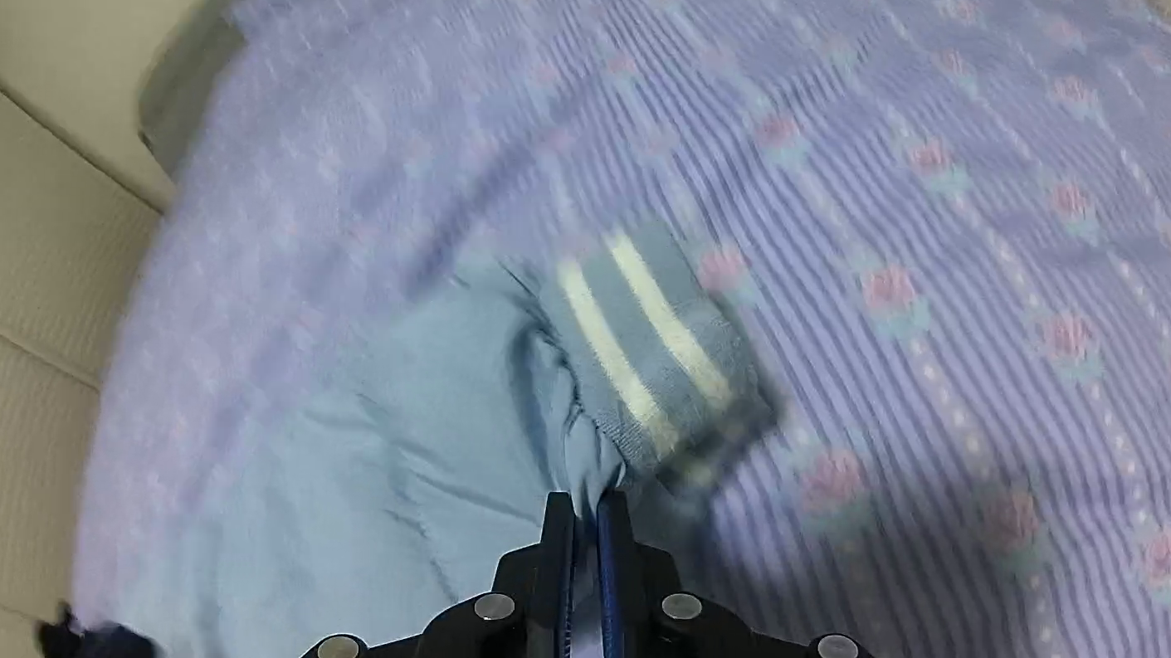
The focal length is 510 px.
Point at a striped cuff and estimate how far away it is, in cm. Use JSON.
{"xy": [661, 363], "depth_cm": 13.9}
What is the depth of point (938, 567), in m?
0.11
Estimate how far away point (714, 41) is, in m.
0.24
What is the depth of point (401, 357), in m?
0.21
